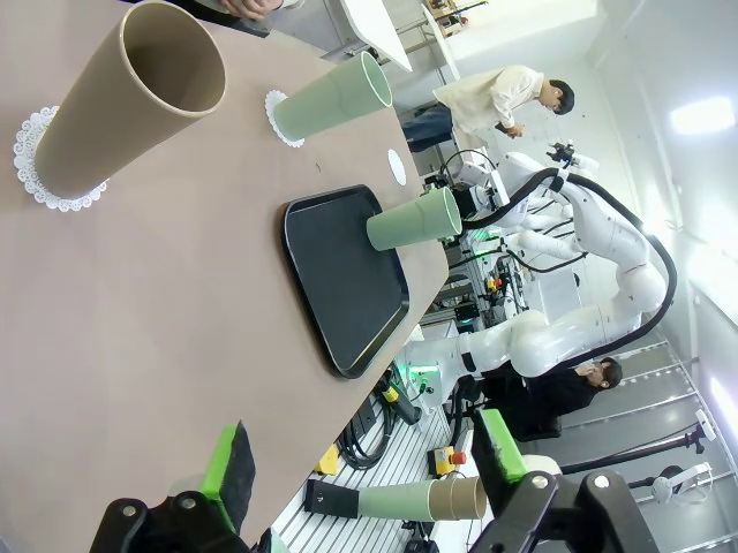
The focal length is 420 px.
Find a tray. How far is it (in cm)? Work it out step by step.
Location: (352, 285)
Edges: (320, 195), (376, 351)
Span in pixels = √((376 - 320)² + (351 - 195)²) = 166 px
Actual span ≈ 26.0 cm
Depth = focal length × actual span / span in pixels = 420 × 26.0 / 166 = 65.8 cm
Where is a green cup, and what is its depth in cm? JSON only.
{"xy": [354, 91], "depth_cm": 51.4}
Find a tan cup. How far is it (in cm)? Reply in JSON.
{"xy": [127, 89], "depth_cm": 17.8}
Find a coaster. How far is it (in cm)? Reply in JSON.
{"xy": [35, 127], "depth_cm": 24.5}
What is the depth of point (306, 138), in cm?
64.1
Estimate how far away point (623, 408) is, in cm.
357.6
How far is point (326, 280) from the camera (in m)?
0.595
